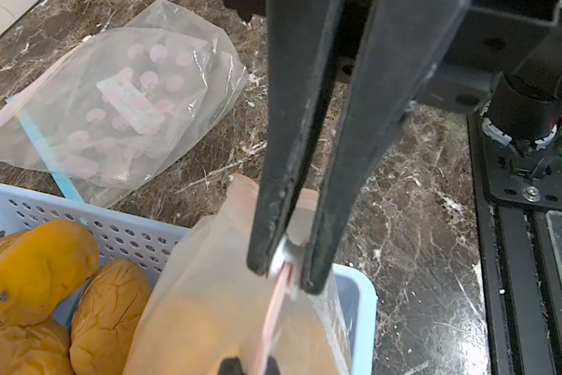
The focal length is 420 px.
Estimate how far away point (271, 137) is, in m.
0.11
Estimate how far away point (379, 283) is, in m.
0.36
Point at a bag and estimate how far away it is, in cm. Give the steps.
Pixel: (134, 95)
Endpoints: (44, 170), (217, 27)
Span in pixels = √((217 - 44)² + (170 - 27)²) = 224 px
Physical span ≈ 27.7 cm
Depth = focal length × physical span / span in pixels = 420 × 27.7 / 224 = 51.9 cm
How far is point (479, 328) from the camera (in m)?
0.33
